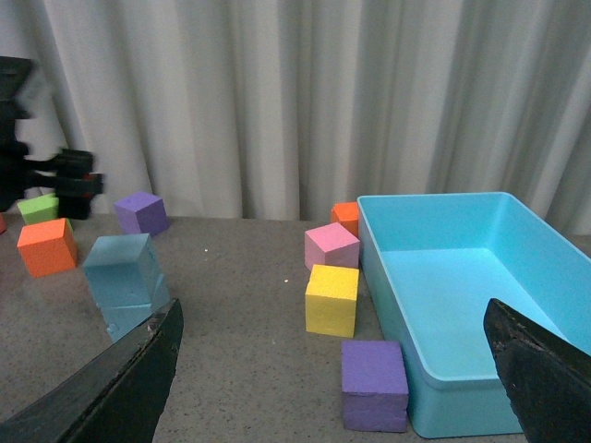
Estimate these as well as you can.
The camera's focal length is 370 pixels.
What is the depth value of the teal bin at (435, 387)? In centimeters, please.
29.4 cm
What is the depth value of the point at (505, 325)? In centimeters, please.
9.1 cm
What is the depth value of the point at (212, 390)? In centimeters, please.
39.2 cm
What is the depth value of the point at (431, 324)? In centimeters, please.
46.9 cm
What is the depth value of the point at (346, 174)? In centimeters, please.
67.6 cm
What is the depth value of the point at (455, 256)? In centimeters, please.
59.5 cm
